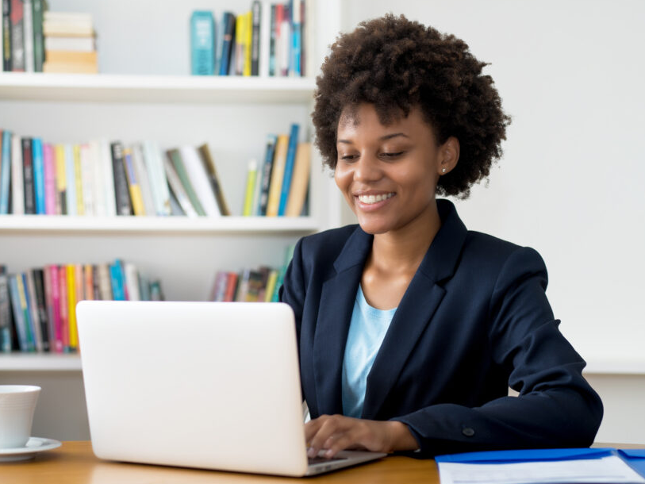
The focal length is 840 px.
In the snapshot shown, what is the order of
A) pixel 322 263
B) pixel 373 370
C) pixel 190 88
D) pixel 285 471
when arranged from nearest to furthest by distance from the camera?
pixel 285 471
pixel 373 370
pixel 322 263
pixel 190 88

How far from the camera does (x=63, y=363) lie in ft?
8.83

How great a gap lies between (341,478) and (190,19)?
221cm

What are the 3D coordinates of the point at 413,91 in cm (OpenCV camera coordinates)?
(18, -30, 167)

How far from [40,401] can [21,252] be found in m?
0.54

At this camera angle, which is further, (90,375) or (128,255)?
(128,255)

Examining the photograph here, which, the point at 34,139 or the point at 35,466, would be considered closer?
the point at 35,466

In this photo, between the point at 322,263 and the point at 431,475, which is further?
the point at 322,263

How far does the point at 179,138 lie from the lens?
10.1 feet

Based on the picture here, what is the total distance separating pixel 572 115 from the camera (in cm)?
306

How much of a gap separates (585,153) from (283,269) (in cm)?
118

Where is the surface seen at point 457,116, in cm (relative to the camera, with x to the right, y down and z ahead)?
(28, -26, 176)

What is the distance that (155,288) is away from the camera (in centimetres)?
291

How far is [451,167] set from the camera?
1840mm

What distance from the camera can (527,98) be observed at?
3067 millimetres

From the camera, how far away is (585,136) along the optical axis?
3.06m

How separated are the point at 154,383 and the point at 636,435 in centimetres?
238

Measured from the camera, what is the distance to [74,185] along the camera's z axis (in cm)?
284

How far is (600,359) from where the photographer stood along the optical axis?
292 centimetres

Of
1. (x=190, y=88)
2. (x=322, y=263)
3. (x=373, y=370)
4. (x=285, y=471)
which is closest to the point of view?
(x=285, y=471)

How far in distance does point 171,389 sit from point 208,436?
8cm

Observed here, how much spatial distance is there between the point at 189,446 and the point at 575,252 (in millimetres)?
2240

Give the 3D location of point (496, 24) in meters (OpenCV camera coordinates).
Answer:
(0.64, -0.80, 3.09)
